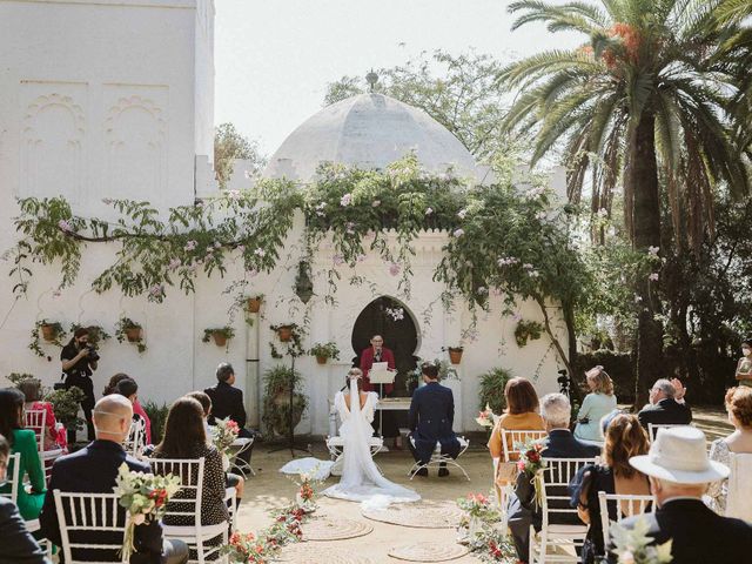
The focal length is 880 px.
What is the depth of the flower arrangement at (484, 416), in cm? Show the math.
Edge pixels: (487, 404), (487, 429)
True span ≈ 25.0 cm
Apparent span = 429 - 404 = 25 px
Depth = focal length · true span / apparent span = 880 · 25.0 / 25 = 880.0 cm
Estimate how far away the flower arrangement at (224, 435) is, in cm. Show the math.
Edge pixels: (227, 418), (227, 457)
True span ≈ 33.5 cm
Apparent span = 457 - 418 = 39 px
Depth = focal length · true span / apparent span = 880 · 33.5 / 39 = 755.9 cm
